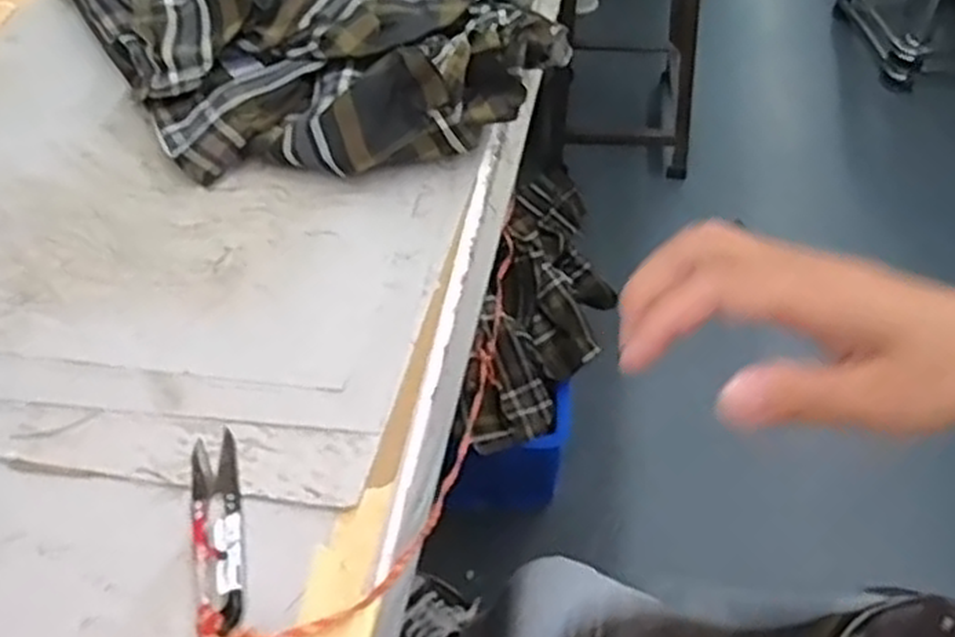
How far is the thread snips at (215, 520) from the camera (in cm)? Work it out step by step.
Opposite edges: (224, 430), (233, 631)
Actual size ≈ 10.0 cm
Apparent size = √((233 − 224)² + (631 − 430)²) = 201 px
Focal length ≈ 820 px
Distance from the camera = focal length × actual size ÷ apparent size = 820 × 10.0 ÷ 201 = 40.8 cm
